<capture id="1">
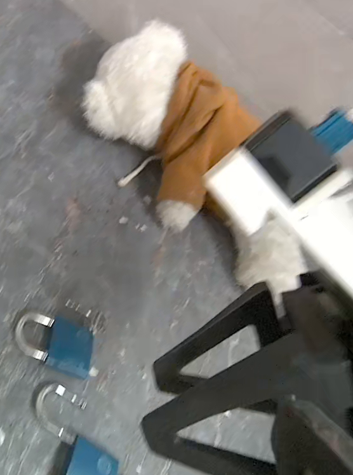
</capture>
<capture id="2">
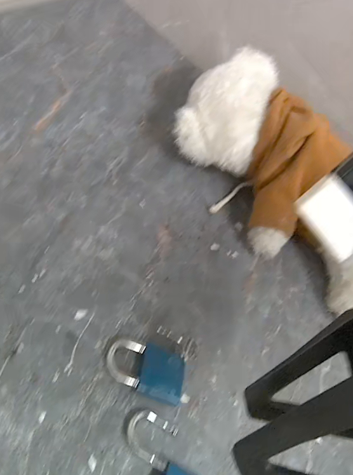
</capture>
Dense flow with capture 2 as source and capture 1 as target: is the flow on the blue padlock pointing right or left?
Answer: left
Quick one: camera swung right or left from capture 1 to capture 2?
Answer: left
